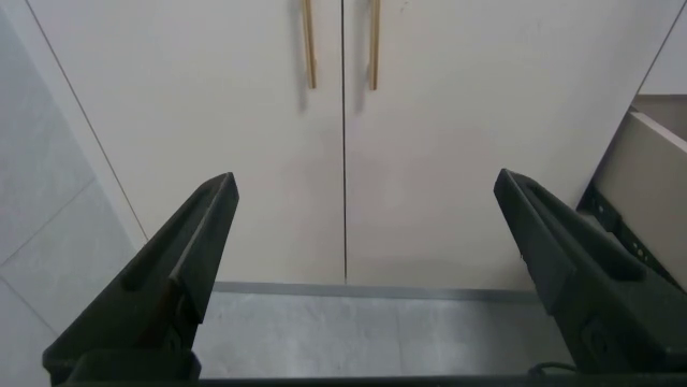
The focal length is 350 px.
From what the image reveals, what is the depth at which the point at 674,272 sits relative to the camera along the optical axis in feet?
1.467

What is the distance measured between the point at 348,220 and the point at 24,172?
0.499 meters

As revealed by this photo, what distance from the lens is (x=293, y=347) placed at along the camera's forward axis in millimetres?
788

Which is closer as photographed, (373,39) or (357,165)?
(373,39)

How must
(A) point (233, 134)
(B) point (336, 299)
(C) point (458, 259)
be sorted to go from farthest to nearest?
(B) point (336, 299) > (C) point (458, 259) > (A) point (233, 134)

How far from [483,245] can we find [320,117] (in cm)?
42.3

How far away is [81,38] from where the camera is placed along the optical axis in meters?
0.458

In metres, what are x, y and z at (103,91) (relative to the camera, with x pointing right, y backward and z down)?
(-0.356, -0.504, -0.156)

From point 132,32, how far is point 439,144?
465 mm

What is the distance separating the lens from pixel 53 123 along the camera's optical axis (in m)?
0.512

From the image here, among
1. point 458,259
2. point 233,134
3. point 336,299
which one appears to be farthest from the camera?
point 336,299

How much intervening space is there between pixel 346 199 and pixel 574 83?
0.391 metres

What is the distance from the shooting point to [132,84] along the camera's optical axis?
497 millimetres

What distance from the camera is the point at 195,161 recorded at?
1.905 ft

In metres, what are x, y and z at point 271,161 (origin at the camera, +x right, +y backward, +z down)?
(-0.122, -0.580, -0.060)

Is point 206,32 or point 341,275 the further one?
point 341,275

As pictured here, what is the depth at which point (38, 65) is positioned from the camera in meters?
0.480

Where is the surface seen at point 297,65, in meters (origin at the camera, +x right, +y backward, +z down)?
(-0.064, -0.477, -0.183)

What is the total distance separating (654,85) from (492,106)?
0.220m

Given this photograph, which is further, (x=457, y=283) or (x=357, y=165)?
(x=457, y=283)

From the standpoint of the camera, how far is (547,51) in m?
0.454

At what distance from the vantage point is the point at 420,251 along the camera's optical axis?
0.714 meters

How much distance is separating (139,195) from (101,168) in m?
0.074
